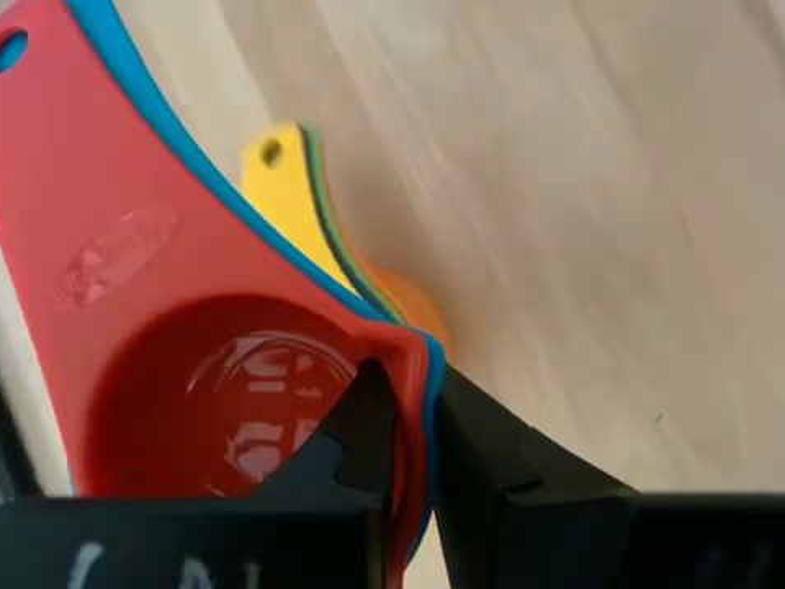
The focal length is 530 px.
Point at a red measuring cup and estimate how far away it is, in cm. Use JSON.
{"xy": [200, 349], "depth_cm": 10.4}
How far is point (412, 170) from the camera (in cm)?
24.4
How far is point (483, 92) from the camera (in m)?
0.227
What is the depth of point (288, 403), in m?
0.108
